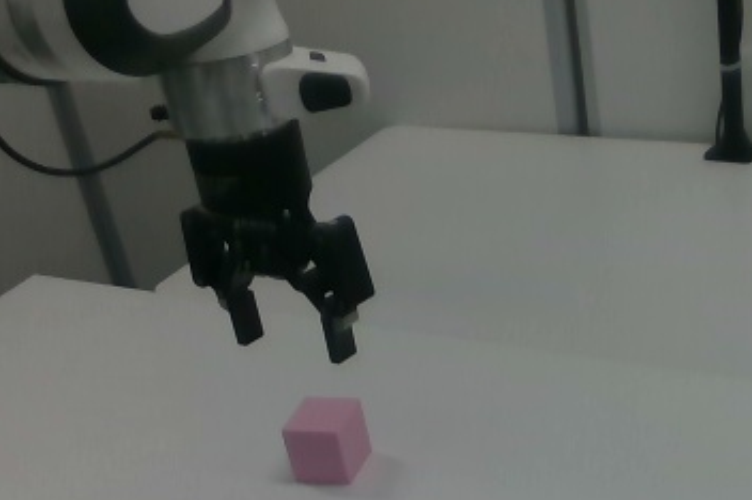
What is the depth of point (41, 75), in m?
0.76
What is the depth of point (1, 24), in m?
0.72
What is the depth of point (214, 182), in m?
0.84
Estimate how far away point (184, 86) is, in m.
0.81
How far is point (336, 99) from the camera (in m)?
0.83
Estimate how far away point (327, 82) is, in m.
0.83
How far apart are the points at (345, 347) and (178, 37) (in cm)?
24.3
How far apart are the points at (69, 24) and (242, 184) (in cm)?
16.4
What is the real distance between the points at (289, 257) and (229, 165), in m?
0.07
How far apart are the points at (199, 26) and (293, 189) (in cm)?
13.8
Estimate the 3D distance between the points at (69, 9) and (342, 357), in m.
0.30
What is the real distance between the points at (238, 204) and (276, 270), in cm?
6.1
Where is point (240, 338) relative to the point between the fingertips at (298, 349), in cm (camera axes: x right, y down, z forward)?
-4.5, -0.9, 1.3
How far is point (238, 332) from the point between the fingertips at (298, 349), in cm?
4.9
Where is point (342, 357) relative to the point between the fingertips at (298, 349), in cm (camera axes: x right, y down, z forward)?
3.7, 0.8, -3.1
